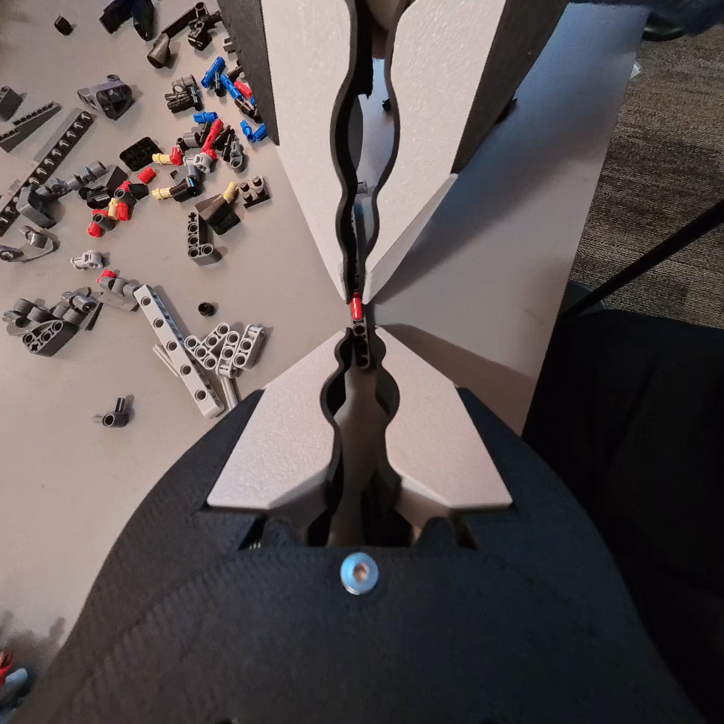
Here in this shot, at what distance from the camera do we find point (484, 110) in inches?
3.36

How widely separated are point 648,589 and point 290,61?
32.0 centimetres

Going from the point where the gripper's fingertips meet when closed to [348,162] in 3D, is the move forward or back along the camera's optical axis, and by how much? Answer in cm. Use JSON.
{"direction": "back", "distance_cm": 4.2}

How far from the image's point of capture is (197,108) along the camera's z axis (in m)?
0.200

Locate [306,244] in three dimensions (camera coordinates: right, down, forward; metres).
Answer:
(-0.031, -0.066, 0.171)

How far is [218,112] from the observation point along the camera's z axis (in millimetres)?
201

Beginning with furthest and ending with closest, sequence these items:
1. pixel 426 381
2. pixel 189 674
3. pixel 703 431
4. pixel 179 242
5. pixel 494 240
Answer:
1. pixel 703 431
2. pixel 179 242
3. pixel 494 240
4. pixel 426 381
5. pixel 189 674

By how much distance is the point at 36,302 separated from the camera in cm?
18.4

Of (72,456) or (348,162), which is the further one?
(72,456)

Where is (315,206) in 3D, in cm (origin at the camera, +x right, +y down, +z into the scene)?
(-1.7, -5.8, 11.3)

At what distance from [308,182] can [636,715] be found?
0.454 ft

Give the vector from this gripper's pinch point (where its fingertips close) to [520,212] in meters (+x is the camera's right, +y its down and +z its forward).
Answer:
(0.083, -0.063, 0.007)

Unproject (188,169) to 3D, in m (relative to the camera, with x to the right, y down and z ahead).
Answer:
(-0.105, -0.116, 0.183)

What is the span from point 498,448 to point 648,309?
113.3 centimetres

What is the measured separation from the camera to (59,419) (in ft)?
0.538

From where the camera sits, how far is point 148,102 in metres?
0.210

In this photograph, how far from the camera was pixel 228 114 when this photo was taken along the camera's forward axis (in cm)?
19.9

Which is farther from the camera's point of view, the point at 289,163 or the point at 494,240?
the point at 494,240

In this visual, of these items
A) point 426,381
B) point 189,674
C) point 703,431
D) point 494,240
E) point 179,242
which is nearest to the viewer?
point 189,674

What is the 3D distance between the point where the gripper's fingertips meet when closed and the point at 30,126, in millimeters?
285

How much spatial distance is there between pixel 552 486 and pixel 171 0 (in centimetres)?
39.1

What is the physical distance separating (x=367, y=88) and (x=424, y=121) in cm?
3.8

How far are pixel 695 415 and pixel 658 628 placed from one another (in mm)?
140

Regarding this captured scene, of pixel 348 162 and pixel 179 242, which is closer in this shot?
pixel 348 162

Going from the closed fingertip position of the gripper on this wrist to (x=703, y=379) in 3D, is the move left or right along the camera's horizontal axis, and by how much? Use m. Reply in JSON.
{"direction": "right", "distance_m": 0.256}

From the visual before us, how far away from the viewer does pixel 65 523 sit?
15.1 cm

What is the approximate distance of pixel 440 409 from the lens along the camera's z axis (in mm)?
87
